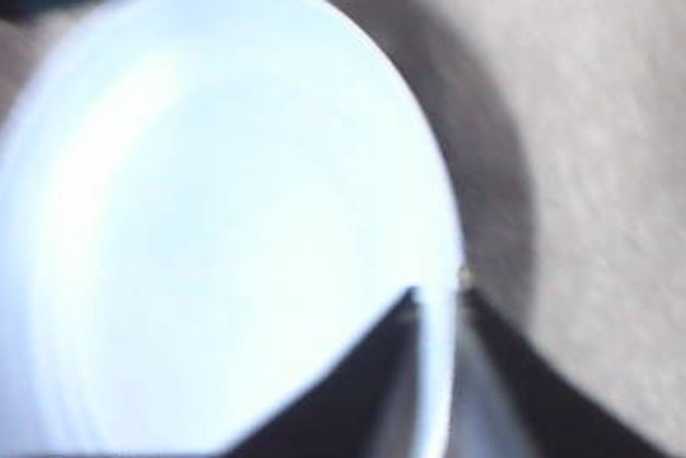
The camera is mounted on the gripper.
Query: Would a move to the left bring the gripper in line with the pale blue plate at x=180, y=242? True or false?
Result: true
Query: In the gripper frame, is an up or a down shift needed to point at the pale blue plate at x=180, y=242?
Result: down
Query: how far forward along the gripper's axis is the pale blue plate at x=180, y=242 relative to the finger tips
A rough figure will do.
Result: 12 cm
